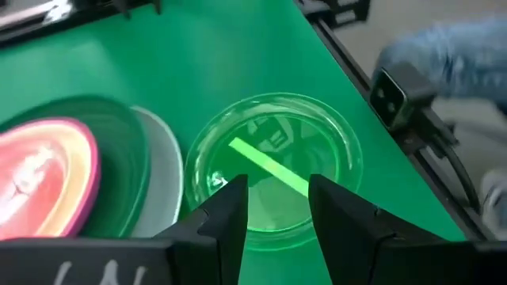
**Report fingertip-to-translucent green plate located at x=279, y=138 range. Use inches. Tell me briefly.**
5.5 inches from the fingertips.

